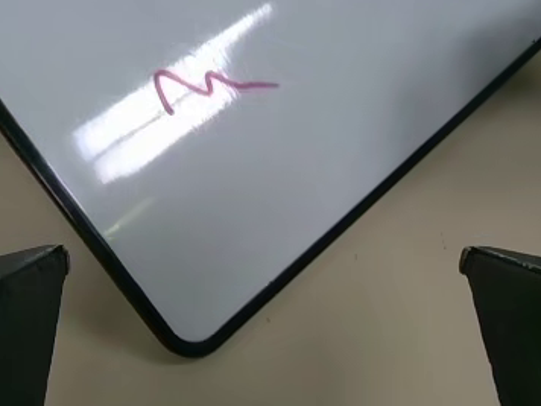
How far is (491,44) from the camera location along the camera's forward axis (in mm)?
281

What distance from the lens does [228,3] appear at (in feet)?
0.724

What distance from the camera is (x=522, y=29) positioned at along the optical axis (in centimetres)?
29.2

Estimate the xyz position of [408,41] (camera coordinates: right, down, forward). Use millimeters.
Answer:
(57, -67, 258)

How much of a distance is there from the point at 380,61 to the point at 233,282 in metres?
0.112

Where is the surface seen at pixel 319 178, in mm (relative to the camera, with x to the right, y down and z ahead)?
(18, -9, 225)

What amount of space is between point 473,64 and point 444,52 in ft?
0.053

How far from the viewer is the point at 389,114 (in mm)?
246

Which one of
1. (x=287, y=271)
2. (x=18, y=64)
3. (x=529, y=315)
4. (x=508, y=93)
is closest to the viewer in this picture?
(x=529, y=315)

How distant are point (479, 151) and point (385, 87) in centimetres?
5.0

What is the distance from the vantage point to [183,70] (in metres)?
0.207

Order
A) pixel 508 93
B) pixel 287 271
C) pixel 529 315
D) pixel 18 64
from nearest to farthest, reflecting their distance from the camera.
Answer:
pixel 529 315 < pixel 18 64 < pixel 287 271 < pixel 508 93

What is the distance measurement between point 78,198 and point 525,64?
0.216 meters

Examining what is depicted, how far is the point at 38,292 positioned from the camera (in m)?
0.087

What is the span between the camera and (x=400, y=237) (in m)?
0.229

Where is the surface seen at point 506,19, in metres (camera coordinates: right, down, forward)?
(0.109, -0.085, 0.289)

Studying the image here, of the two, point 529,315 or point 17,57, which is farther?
point 17,57

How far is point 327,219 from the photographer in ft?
0.730

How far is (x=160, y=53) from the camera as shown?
20.5 cm

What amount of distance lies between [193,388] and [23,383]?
113mm

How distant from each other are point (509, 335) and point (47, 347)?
0.071 metres

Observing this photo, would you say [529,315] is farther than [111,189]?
No

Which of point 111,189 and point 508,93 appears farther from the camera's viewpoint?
point 508,93
